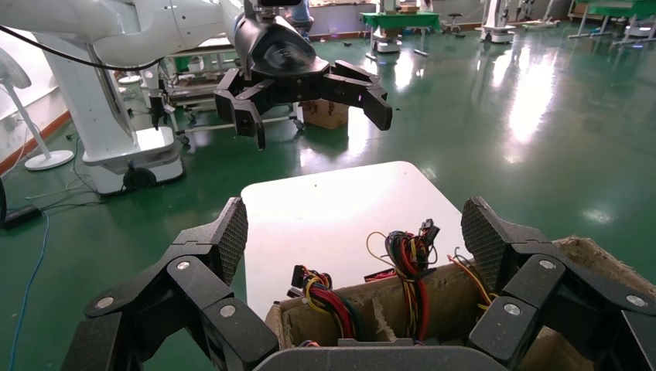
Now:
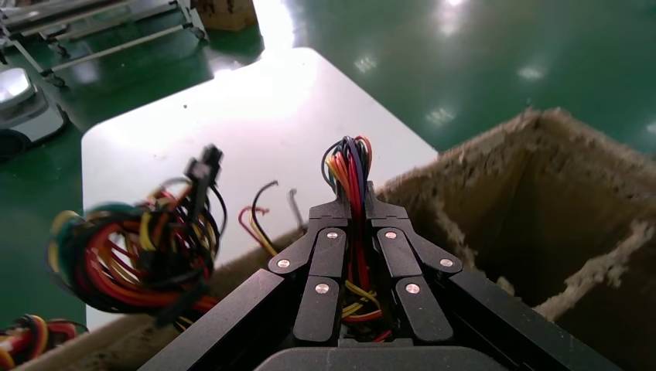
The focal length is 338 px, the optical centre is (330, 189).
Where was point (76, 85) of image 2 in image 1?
[195, 145]
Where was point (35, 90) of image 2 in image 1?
[174, 145]
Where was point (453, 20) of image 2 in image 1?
[520, 156]
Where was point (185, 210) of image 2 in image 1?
[423, 240]
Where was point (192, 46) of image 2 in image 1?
[291, 134]
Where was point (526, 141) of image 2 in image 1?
[571, 250]
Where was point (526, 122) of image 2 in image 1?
[571, 241]
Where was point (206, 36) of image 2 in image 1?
[304, 128]
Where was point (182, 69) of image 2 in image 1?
[280, 149]
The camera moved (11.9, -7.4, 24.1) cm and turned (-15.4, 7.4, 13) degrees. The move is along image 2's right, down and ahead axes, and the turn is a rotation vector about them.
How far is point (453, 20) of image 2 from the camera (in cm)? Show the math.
Match in image 1: (520, 156)
Lens distortion: small
With the camera's turn undone = (520, 156) rotated by (15.4, -7.4, -13) degrees = (456, 26)
Parallax in y = 26 - 20 = 6 px, too small to triangulate
Depth by eye ≈ 236.4 cm
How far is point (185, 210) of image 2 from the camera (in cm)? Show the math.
Match in image 1: (423, 240)
Lens distortion: small
With the camera's turn undone = (423, 240) rotated by (15.4, -7.4, -13) degrees = (376, 132)
Parallax in x = 376 - 185 = 191 px
Pixels from centre = 376 - 330 = 46 px
Depth = (focal length × move right - pixels from centre × move ahead) / parallax = (338 × 11.9 - 46 × 24.1) / 191 = (4022.2 - 1108.6) / 191 = 2913.6 / 191 = 15.3 cm
